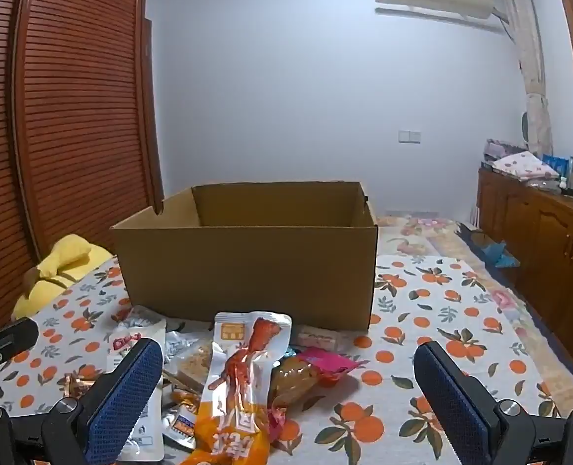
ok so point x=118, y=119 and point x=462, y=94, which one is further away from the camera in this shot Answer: Probably point x=462, y=94.
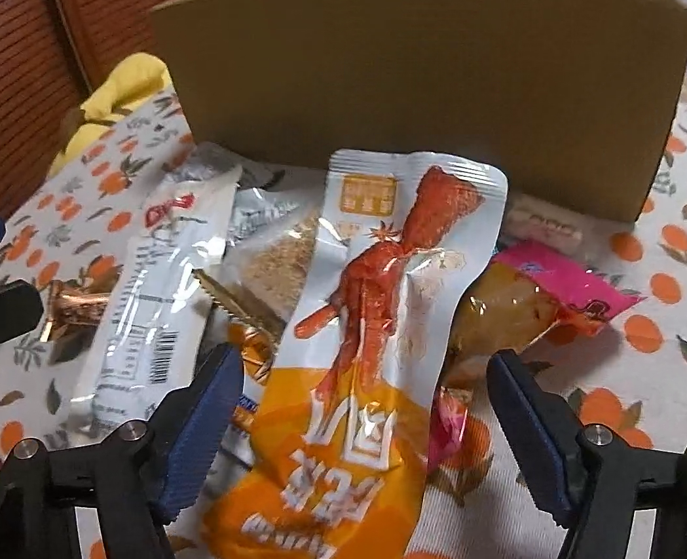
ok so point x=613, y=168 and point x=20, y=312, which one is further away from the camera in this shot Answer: Probably point x=613, y=168.
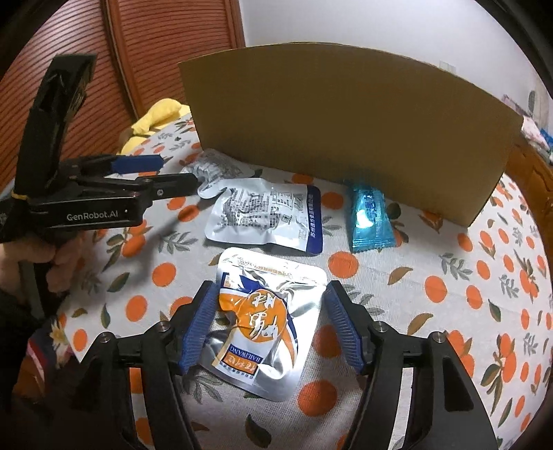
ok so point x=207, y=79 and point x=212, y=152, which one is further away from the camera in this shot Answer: Probably point x=212, y=152.
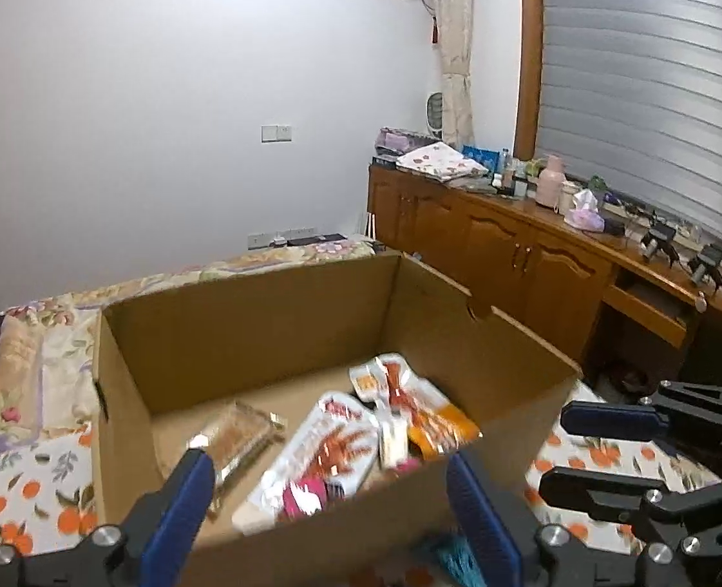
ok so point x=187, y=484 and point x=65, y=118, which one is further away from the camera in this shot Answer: Probably point x=65, y=118.
